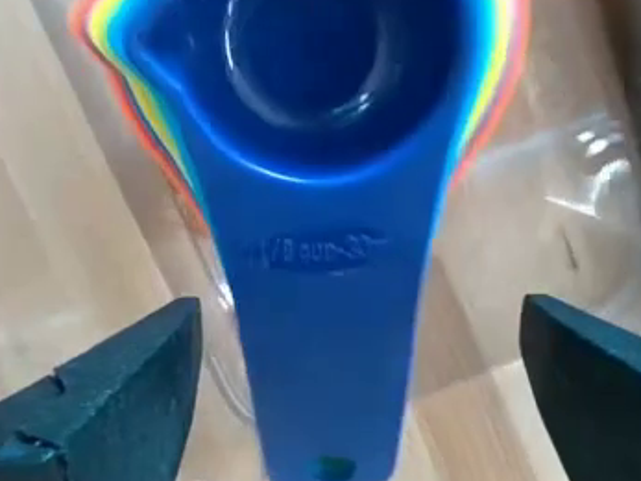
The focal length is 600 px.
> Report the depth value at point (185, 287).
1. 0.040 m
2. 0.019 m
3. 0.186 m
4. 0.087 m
3. 0.186 m
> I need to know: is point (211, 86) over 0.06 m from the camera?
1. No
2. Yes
2. Yes
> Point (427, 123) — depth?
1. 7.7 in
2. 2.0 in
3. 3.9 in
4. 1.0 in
3. 3.9 in
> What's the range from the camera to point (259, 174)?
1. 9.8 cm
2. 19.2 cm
1. 9.8 cm
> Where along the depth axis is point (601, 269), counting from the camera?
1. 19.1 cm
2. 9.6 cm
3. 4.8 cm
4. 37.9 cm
1. 19.1 cm
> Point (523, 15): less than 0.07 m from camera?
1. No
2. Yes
1. No
